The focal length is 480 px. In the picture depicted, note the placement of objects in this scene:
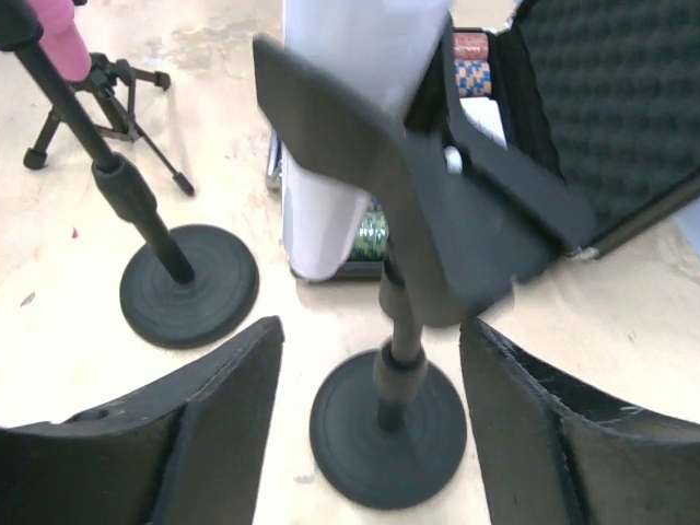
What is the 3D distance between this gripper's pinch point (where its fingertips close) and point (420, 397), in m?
0.20

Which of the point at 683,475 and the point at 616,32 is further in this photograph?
the point at 616,32

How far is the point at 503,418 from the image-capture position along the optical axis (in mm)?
100

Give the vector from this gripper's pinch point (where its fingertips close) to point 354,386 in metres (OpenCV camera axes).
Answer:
(-0.001, 0.062, 0.195)

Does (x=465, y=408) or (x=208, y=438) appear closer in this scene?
(x=208, y=438)

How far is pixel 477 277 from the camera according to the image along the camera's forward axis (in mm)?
96

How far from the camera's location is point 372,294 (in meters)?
0.39

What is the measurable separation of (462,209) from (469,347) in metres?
0.05

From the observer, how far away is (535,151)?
1.365 feet

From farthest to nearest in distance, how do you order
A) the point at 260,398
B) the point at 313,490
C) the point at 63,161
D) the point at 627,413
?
1. the point at 63,161
2. the point at 313,490
3. the point at 260,398
4. the point at 627,413

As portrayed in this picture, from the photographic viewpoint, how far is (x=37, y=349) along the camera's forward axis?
0.37 meters

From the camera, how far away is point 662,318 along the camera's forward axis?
1.217 feet

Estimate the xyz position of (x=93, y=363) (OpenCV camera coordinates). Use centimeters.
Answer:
(-19.5, 7.7, 36.7)

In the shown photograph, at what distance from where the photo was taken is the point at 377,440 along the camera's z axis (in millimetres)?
318

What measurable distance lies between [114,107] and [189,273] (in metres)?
0.18

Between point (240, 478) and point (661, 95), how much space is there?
1.171ft

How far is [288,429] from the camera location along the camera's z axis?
337 millimetres

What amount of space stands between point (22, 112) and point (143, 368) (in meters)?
0.34

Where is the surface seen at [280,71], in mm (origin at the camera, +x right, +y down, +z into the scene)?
(-16, -45, 114)

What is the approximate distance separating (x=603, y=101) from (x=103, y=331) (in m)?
0.43

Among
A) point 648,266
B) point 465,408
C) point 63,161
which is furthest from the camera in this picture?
point 63,161

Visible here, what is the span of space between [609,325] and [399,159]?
342 millimetres

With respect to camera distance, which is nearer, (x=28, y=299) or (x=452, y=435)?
(x=452, y=435)

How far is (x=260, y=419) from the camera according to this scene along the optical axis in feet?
0.41

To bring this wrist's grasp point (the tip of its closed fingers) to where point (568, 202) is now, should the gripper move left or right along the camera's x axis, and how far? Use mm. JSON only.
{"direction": "right", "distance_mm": 47}

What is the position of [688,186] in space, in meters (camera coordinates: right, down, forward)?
(0.209, -0.047, 0.282)

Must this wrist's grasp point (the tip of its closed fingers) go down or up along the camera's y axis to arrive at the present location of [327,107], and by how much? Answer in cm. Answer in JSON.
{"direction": "up", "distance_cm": 6.3}
